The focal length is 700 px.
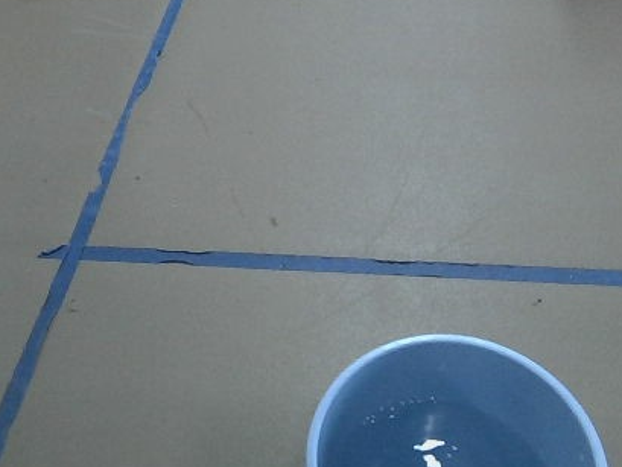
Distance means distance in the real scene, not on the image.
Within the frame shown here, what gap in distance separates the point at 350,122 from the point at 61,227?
181 millimetres

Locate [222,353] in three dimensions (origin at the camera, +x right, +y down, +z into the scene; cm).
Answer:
(-4.1, 5.6, 32.8)

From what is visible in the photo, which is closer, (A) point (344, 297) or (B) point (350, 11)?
(A) point (344, 297)

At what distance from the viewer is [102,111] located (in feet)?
1.49

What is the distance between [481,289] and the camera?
0.35m

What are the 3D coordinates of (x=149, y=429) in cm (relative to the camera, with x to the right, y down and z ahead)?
(-7.0, 8.6, 30.2)

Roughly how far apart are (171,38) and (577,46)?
0.28 meters

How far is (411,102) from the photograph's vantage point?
0.45 m

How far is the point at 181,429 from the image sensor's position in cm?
30.2

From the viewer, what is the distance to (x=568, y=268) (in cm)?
35.5

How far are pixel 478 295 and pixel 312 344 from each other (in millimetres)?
86

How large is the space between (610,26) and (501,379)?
0.37 meters

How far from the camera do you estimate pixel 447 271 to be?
356mm

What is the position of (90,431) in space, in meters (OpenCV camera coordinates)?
(-0.096, 0.086, 0.303)

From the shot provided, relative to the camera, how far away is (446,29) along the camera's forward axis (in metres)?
0.50

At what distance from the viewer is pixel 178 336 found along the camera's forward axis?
1.098 ft

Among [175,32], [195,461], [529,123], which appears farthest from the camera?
[175,32]

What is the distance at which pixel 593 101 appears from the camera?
0.44 metres

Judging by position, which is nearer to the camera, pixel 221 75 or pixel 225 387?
pixel 225 387

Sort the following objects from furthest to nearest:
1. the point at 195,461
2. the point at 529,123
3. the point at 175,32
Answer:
the point at 175,32
the point at 529,123
the point at 195,461

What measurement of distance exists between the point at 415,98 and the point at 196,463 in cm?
26.8

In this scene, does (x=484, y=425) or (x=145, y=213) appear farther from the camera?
(x=145, y=213)

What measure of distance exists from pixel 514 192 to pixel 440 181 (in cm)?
4.1
